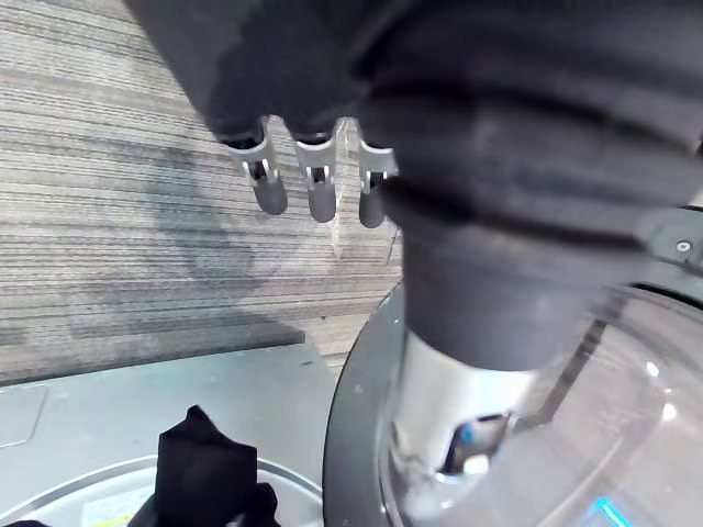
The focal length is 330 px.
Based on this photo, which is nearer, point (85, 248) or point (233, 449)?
point (233, 449)

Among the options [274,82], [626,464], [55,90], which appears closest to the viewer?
[274,82]

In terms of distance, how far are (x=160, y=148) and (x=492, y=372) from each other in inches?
17.77

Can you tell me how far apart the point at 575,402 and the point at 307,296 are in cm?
44.8

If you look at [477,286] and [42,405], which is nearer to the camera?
[477,286]

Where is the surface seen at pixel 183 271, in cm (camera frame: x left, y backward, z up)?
(24.7, -46.5, 0.5)

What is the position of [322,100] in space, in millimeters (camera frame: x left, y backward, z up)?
(7, -64, 34)

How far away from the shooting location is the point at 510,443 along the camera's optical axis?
195mm

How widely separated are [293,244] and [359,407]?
333 millimetres

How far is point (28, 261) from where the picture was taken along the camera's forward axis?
38.2 centimetres

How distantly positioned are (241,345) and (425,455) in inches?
21.15

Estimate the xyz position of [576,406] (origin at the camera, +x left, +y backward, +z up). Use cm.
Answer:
(-12.3, -18.6, -7.4)

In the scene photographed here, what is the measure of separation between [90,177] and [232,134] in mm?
395

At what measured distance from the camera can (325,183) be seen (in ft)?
0.583

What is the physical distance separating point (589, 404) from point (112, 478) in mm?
422

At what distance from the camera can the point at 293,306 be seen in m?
0.575

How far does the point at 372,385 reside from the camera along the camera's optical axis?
0.239 meters

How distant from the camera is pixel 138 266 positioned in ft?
1.432

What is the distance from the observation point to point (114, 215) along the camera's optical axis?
401 mm

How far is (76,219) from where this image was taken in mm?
385

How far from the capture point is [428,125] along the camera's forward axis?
0.155 ft

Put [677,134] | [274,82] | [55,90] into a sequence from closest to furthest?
[677,134] < [274,82] < [55,90]

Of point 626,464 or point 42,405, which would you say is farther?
point 42,405
